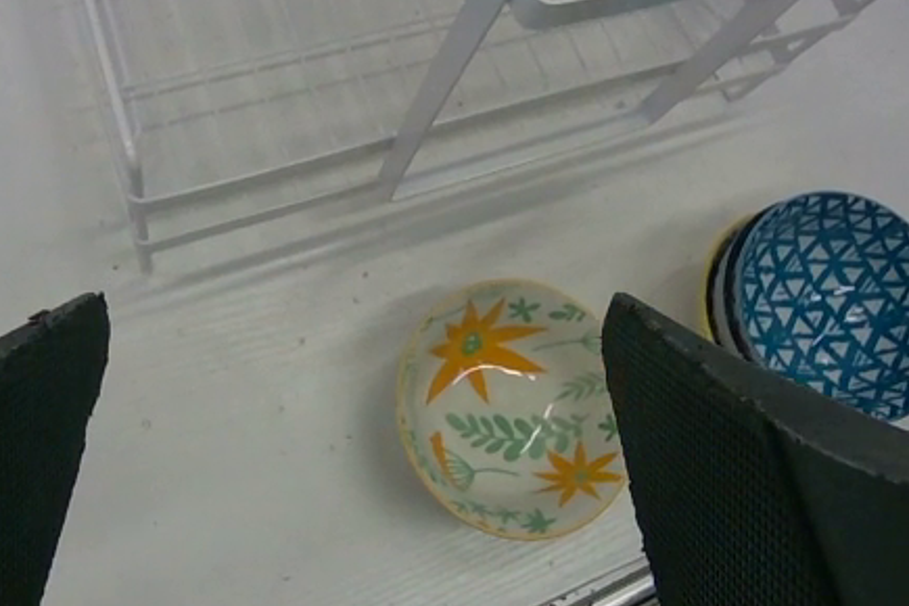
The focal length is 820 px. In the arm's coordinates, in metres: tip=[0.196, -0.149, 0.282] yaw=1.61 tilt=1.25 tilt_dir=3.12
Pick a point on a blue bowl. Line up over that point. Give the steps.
Blue bowl: pixel (841, 293)
Going straight down, the gripper lands at: (256, 484)
Gap right in the image ~ 0.312 m
Gap up in the image ~ 0.103 m
Image right, in the arm's axes = (cos(yaw), sin(yaw)) = (cos(1.61), sin(1.61)) = (-0.039, 0.999)
Image up, in the arm's axes = (-sin(yaw), cos(yaw)) = (-0.999, -0.039)
Move = gap right * image right + gap up * image up = 0.312 * (-0.039, 0.999) + 0.103 * (-0.999, -0.039) = (-0.115, 0.308) m
Target = tip + move = (0.196, -0.149) + (-0.115, 0.308) = (0.081, 0.159) m
Length of the move = sqrt((-0.115)**2 + 0.308**2) = 0.329 m
Lined up to begin with (within 0.02 m)? 0.329 >= 0.02, so no
